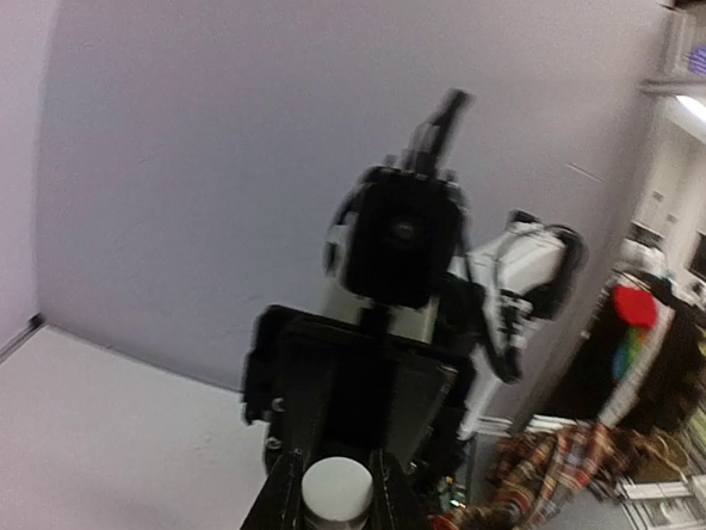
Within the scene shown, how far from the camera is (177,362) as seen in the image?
699 mm

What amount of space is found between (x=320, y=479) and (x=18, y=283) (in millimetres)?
873

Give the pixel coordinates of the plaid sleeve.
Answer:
[555, 466]

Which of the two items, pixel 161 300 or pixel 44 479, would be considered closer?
pixel 44 479

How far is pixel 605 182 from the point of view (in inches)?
24.75

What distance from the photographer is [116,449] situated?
1.630ft

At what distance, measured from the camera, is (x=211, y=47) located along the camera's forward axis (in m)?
0.521

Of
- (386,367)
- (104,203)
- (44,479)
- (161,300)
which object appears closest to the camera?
(386,367)

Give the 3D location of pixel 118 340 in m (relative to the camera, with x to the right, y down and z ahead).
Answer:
(-0.448, 0.147, 0.681)

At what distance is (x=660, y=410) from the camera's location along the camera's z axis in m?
1.237

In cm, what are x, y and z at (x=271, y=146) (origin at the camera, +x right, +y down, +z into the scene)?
(-12.2, -17.8, 58.5)

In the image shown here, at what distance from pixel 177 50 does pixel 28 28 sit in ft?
1.032

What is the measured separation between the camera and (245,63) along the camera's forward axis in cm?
53.5

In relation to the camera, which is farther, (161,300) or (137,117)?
(161,300)

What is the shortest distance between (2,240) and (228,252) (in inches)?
18.25

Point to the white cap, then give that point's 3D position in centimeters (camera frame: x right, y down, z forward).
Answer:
(335,486), at (-0.3, 4.7, 7.7)

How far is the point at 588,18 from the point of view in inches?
20.77

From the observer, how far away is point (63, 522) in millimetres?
354

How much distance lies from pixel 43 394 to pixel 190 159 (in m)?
0.474
